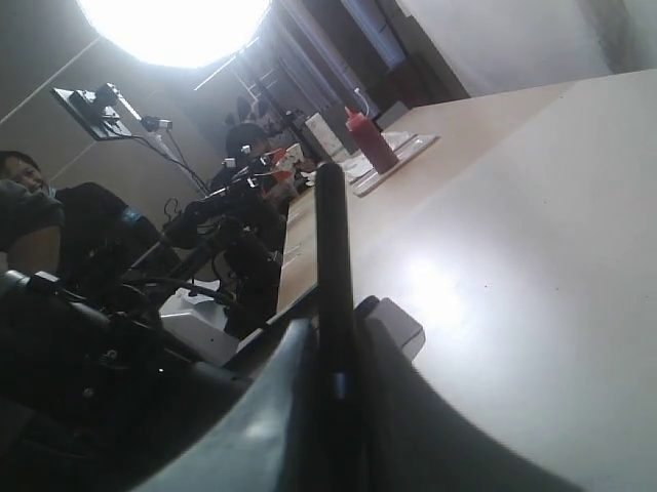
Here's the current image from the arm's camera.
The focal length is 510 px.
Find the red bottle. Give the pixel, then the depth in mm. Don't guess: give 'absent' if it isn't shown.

(370, 139), 1403 mm

